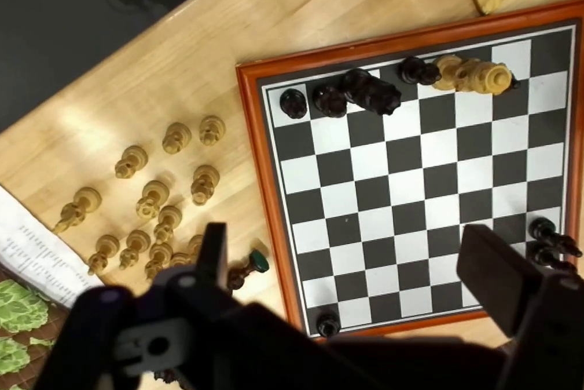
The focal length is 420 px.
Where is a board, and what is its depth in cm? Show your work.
Location: (408, 188)
Edge pixels: (265, 208), (582, 147)
Span in the image = √((582 - 265)² + (208 - 147)²) = 323 px
Real span ≈ 36.8 cm
Depth = focal length · real span / span in the image = 420 · 36.8 / 323 = 47.9 cm
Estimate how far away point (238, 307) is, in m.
0.097
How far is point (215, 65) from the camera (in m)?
0.457
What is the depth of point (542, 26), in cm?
44.0
